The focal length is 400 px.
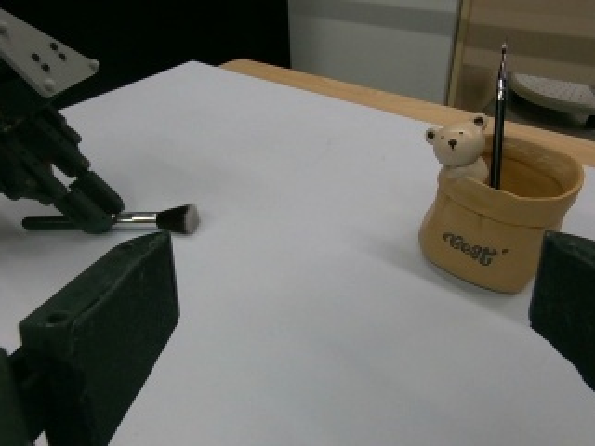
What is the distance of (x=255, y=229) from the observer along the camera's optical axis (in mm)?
322

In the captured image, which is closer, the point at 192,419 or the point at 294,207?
the point at 192,419

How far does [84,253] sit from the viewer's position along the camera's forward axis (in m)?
0.317

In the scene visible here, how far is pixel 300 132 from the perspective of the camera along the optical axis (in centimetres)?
44.4

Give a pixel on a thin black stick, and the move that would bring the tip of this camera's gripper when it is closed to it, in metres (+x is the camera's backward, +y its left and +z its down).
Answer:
[501, 110], offset (-0.139, -0.116, -0.080)

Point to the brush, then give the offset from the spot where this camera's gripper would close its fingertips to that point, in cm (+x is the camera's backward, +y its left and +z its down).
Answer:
(157,220), offset (-21.7, 12.6, -1.1)

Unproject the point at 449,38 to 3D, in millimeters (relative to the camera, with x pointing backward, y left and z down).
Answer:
(-1340, -514, -627)

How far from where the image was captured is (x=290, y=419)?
20.4 centimetres

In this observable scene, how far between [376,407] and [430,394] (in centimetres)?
2.9

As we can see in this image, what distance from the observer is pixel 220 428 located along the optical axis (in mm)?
203

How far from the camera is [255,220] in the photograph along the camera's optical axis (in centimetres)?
33.1

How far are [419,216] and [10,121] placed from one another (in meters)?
0.295

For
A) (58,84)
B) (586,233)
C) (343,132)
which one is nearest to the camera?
(58,84)

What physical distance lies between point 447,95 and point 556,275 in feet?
5.031

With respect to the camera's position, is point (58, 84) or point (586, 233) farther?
point (586, 233)

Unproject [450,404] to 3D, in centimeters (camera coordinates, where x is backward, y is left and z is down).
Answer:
(-20.1, -7.8, 9.2)

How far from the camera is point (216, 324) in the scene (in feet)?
0.832

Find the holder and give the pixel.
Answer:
(495,223)

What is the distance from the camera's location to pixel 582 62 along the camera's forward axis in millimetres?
1143

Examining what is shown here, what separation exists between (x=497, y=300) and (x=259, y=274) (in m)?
0.157
